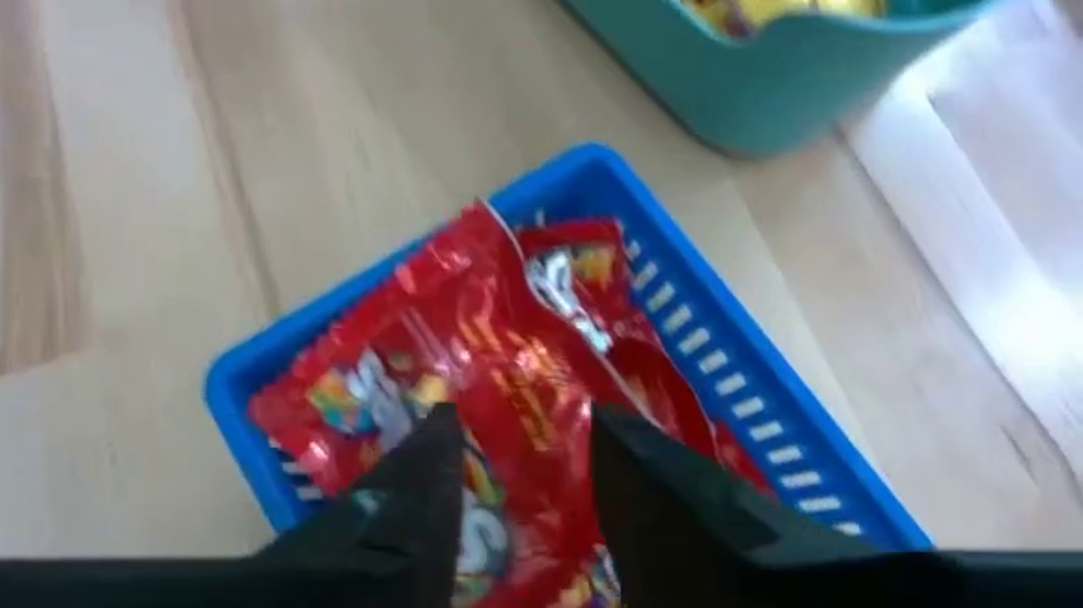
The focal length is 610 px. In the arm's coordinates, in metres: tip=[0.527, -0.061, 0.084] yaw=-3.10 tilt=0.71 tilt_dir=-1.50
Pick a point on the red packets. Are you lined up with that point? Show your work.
Red packets: pixel (524, 403)
Going straight down, the gripper lands at: (536, 447)
Gap right in the picture ≈ -0.002 m
Gap up in the picture ≈ 0.009 m
Picture right, in the arm's axes = (cos(yaw), sin(yaw)) = (cos(-3.10), sin(-3.10)) = (-0.999, -0.042)
Picture up, in the arm's axes = (-sin(yaw), cos(yaw)) = (0.042, -0.999)
Move = gap right × picture right + gap up × picture up = -0.002 × (-0.999, -0.042) + 0.009 × (0.042, -0.999) = (0.002, -0.009) m
Goal = tip + move = (0.527, -0.061) + (0.002, -0.009) = (0.529, -0.070) m
Distance to move = √(0.002² + (-0.009)²) = 0.009 m
Lined up (within 0.02 m)? 0.009 < 0.02, so yes
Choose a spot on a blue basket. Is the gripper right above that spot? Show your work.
Blue basket: pixel (776, 439)
Going straight down, the gripper lands at: (536, 447)
Gap right in the picture ≈ 0.060 m
Gap up in the picture ≈ 0.005 m
Picture right, in the arm's axes = (cos(yaw), sin(yaw)) = (cos(-3.10), sin(-3.10)) = (-0.999, -0.042)
Picture up, in the arm's axes = (-sin(yaw), cos(yaw)) = (0.042, -0.999)
Move = gap right × picture right + gap up × picture up = 0.060 × (-0.999, -0.042) + 0.005 × (0.042, -0.999) = (-0.060, -0.008) m
Goal = tip + move = (0.527, -0.061) + (-0.060, -0.008) = (0.467, -0.069) m
Distance to move = √((-0.060)² + (-0.008)²) = 0.061 m
Lined up (within 0.02 m)? 0.061 ≥ 0.02, so no
